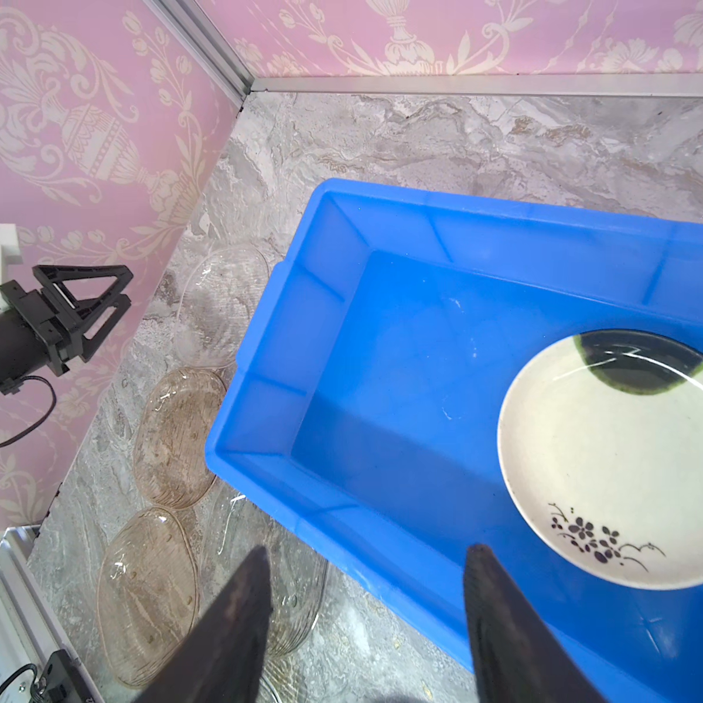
The distance from the fingertips to the cream plate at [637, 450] is 24.8cm.
